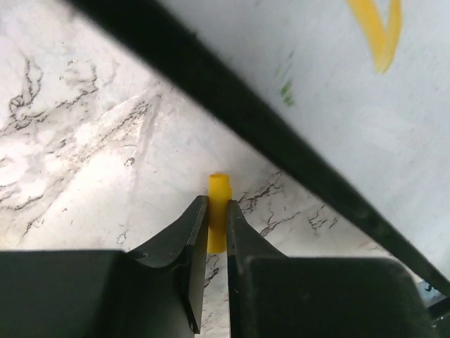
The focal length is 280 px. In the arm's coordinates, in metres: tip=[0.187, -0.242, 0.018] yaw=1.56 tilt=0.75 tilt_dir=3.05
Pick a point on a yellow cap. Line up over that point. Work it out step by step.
Yellow cap: at (219, 193)
Where the gripper would land: (215, 206)
Offset right in the image ≈ 0.002 m
Offset up in the image ≈ 0.007 m
Image right, in the arm's axes = (cos(yaw), sin(yaw)) = (cos(1.56), sin(1.56)) = (0.011, 1.000)
Image up, in the arm's axes = (-sin(yaw), cos(yaw)) = (-1.000, 0.011)
Move = offset right * image right + offset up * image up = 0.002 * (0.011, 1.000) + 0.007 * (-1.000, 0.011) = (-0.007, 0.002) m
New position = tip + move = (0.187, -0.242) + (-0.007, 0.002) = (0.180, -0.240) m
Distance to move = sqrt((-0.007)^2 + 0.002^2) = 0.007 m
Lined up already (within 0.02 m)? 0.007 < 0.02, so yes
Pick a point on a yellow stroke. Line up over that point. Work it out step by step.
Yellow stroke: at (383, 40)
Where the gripper would land: (215, 206)
Offset right in the image ≈ 0.092 m
Offset up in the image ≈ 0.090 m
Image right, in the arm's axes = (cos(yaw), sin(yaw)) = (cos(1.56), sin(1.56)) = (0.011, 1.000)
Image up, in the arm's axes = (-sin(yaw), cos(yaw)) = (-1.000, 0.011)
Move = offset right * image right + offset up * image up = 0.092 * (0.011, 1.000) + 0.090 * (-1.000, 0.011) = (-0.089, 0.093) m
New position = tip + move = (0.187, -0.242) + (-0.089, 0.093) = (0.098, -0.149) m
Distance to move = sqrt((-0.089)^2 + 0.093^2) = 0.129 m
Lined up already (within 0.02 m)? 0.129 >= 0.02, so no
